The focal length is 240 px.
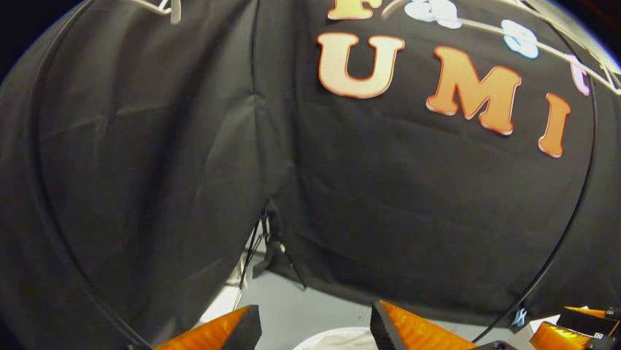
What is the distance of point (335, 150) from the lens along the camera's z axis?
92.2 cm

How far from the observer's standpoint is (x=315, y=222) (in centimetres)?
108.0

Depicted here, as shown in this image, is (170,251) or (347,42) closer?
(170,251)

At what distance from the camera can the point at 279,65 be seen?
0.92 m

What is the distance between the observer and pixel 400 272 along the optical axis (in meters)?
0.97

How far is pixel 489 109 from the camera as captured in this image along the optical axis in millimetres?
614

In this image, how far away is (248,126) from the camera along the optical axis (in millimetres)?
936

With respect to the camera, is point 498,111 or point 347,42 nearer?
point 498,111

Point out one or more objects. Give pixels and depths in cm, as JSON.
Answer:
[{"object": "booth wall", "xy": [403, 218], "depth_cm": 88.5}]

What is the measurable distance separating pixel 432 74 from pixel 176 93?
2.881ft

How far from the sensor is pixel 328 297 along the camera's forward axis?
1.14 m

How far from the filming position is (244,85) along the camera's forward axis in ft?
2.97

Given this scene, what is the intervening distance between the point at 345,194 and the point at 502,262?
2.638 ft

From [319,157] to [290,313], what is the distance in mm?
899

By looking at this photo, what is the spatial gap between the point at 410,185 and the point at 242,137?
69.6cm

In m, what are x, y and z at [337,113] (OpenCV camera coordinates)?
(0.104, -0.275, 0.884)

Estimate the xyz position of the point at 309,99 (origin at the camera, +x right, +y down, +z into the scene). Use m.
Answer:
(-0.007, -0.364, 0.935)

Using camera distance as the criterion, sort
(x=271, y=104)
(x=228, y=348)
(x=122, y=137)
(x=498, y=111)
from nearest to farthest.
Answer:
(x=228, y=348) < (x=122, y=137) < (x=498, y=111) < (x=271, y=104)
